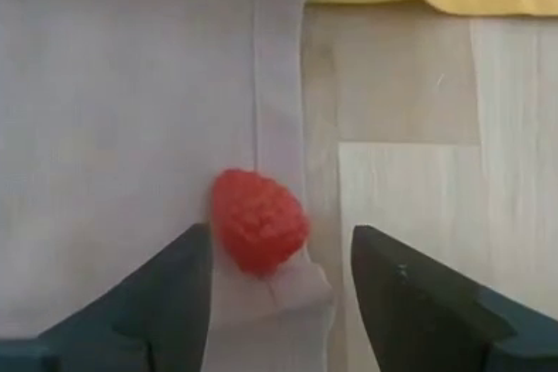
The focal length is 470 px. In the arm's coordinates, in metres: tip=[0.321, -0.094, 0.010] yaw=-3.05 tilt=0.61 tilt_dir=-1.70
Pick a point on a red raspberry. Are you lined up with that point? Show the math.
Red raspberry: at (258, 222)
Spot straight below the gripper: (269, 258)
Gap right in the picture ≈ -0.003 m
Gap up in the picture ≈ 0.008 m
Picture right, in the arm's axes = (cos(yaw), sin(yaw)) = (cos(-3.05), sin(-3.05)) = (-0.996, -0.091)
Picture up, in the arm's axes = (-sin(yaw), cos(yaw)) = (0.091, -0.996)
Move = gap right × picture right + gap up × picture up = -0.003 × (-0.996, -0.091) + 0.008 × (0.091, -0.996) = (0.004, -0.008) m
Goal = tip + move = (0.321, -0.094) + (0.004, -0.008) = (0.325, -0.102) m
Length of the move = √(0.004² + (-0.008)²) = 0.009 m
Lined up (within 0.02 m)? 0.009 < 0.02, so yes
